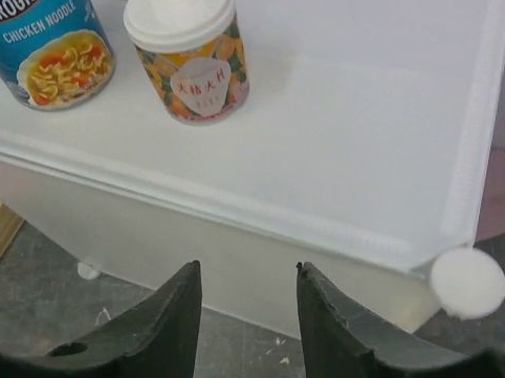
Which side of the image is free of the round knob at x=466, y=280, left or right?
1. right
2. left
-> 2.
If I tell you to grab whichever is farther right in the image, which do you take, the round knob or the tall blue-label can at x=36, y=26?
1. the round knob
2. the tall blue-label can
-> 1.
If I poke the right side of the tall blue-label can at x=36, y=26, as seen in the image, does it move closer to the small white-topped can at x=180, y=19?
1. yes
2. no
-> 2.
